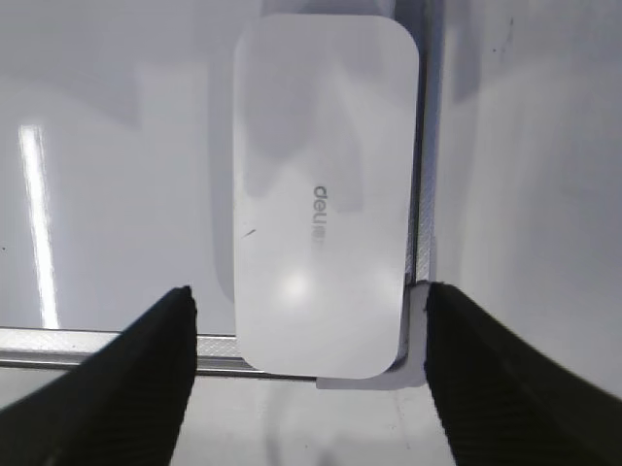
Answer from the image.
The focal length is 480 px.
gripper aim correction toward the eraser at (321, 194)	right by 5 mm / up by 13 mm
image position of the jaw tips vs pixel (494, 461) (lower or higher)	higher
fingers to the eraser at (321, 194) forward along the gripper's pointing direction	50 mm
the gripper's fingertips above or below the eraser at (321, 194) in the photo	below
